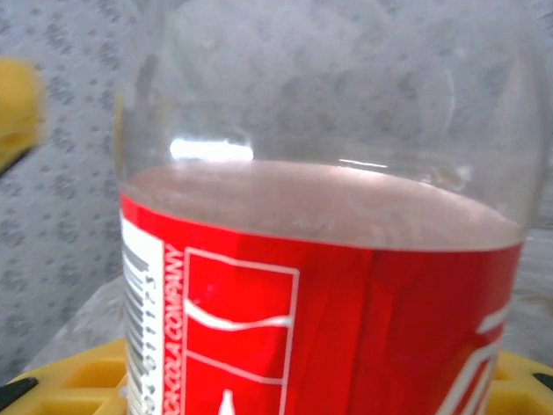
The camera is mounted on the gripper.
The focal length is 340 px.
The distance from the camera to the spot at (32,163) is 60 cm.
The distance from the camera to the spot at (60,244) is 65 cm.
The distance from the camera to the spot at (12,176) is 58 cm.
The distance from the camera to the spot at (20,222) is 60 cm.
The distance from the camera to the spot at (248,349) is 3 cm.
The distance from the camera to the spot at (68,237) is 66 cm.
